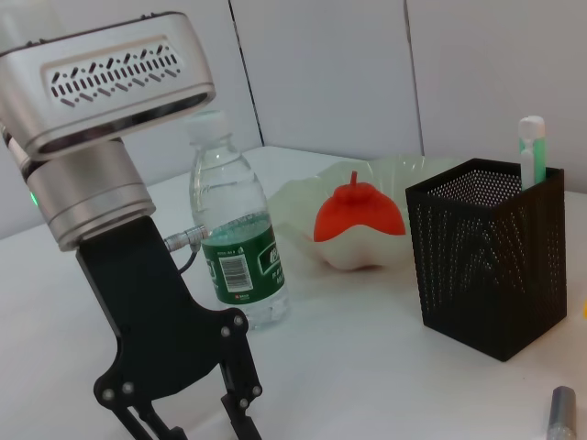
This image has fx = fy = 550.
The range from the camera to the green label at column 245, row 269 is 43 centimeters.
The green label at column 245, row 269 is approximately 6 centimeters in width.
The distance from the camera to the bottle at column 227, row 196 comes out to 42 centimeters.
